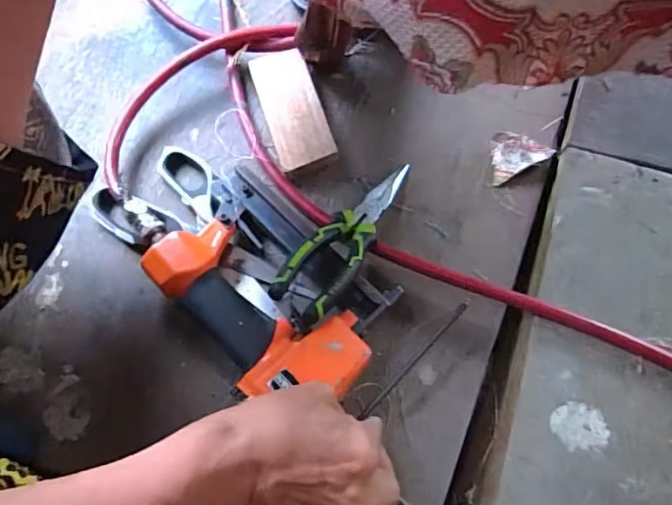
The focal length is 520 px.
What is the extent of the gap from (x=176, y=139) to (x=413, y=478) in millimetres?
381

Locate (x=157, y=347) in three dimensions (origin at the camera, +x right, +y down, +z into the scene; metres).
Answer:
(-0.155, 0.083, 0.450)

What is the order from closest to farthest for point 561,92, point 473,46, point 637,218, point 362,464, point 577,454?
point 473,46 < point 362,464 < point 577,454 < point 637,218 < point 561,92

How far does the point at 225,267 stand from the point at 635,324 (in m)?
0.359

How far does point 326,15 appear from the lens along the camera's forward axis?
455 mm

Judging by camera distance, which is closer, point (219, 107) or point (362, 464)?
point (362, 464)

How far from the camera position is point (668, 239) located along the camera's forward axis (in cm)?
46.5

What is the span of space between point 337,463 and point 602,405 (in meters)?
0.245

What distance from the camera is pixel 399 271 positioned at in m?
0.466

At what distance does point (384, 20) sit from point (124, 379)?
0.352 meters

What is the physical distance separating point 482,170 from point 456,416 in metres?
0.234

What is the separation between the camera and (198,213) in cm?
47.6

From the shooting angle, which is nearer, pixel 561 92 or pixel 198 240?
pixel 198 240

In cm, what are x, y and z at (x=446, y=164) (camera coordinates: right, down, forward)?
(10.9, -8.7, 51.0)

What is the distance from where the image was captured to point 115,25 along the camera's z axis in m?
0.549

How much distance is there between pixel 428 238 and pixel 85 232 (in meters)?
0.319

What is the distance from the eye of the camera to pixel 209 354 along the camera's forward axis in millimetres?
444

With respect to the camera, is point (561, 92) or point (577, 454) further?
point (561, 92)

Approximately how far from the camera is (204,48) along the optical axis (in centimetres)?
50.8

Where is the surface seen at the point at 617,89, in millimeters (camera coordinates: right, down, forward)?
(288, -167, 527)

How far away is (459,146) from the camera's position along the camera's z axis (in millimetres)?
517

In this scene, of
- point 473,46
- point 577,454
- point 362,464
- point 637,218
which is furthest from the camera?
point 637,218

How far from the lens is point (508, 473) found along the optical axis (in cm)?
41.1
